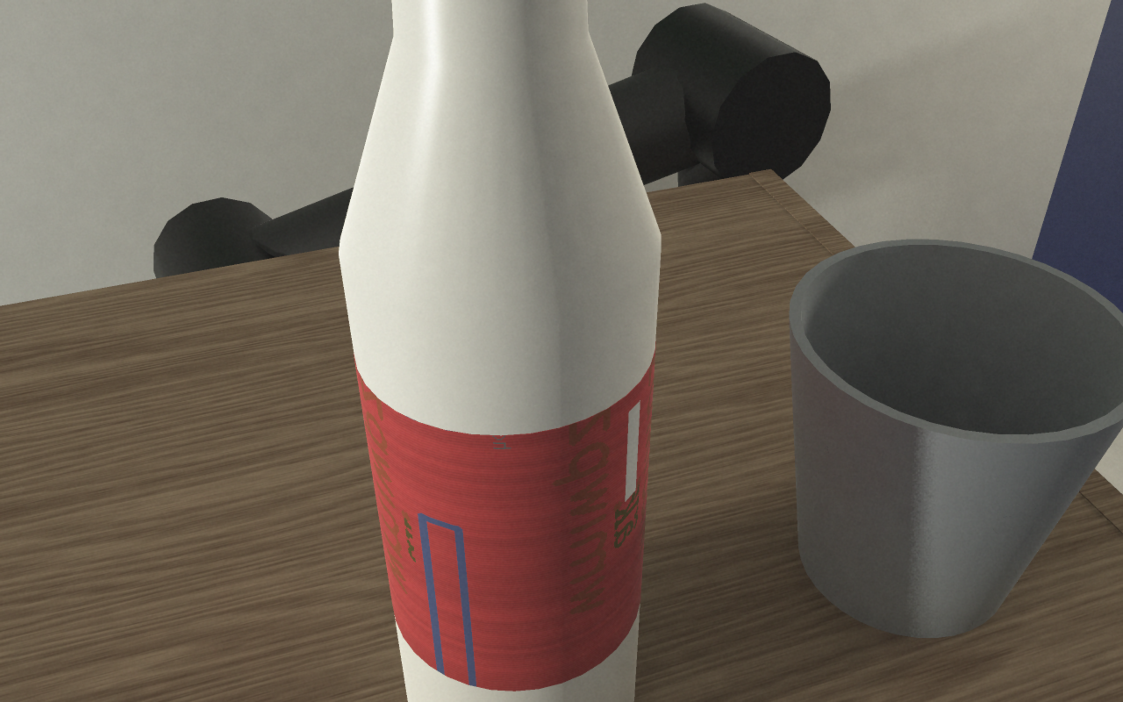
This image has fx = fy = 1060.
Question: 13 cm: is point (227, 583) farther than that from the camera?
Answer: Yes.

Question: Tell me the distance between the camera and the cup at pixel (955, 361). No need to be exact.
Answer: 31 cm.

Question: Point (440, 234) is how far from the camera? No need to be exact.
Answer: 17 cm.

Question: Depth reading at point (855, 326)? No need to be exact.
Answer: 31 cm.

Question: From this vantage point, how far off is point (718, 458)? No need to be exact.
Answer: 35 cm.

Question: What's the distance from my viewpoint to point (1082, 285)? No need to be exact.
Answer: 28 cm.

